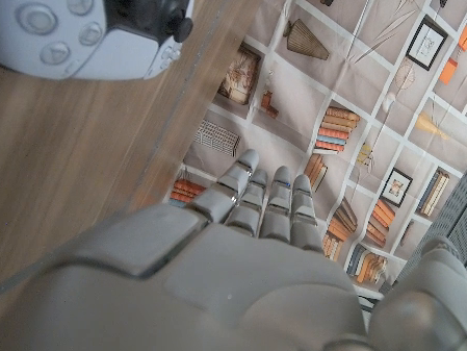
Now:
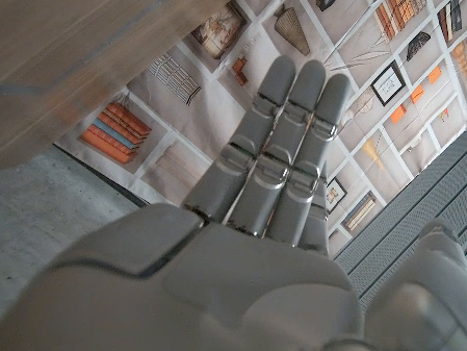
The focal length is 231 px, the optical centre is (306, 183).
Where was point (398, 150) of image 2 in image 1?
[460, 110]
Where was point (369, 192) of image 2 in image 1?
[438, 168]
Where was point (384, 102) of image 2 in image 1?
[427, 66]
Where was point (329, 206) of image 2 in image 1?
[396, 199]
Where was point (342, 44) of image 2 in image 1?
[361, 28]
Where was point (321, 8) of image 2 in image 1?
[328, 3]
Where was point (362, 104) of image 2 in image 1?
[402, 80]
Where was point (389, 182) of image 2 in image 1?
[459, 150]
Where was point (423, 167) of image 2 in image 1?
out of view
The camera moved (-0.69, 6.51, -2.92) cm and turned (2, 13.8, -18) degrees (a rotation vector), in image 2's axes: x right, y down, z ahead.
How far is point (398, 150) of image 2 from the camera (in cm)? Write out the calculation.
Same point in image 1: (460, 110)
Lens distortion: small, but non-square pixels can throw off triangulation
Depth by eye ≈ 93.0 cm
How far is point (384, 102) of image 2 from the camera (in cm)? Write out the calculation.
Same point in image 1: (427, 66)
Lens distortion: small, but non-square pixels can throw off triangulation
Depth by eye ≈ 84.0 cm
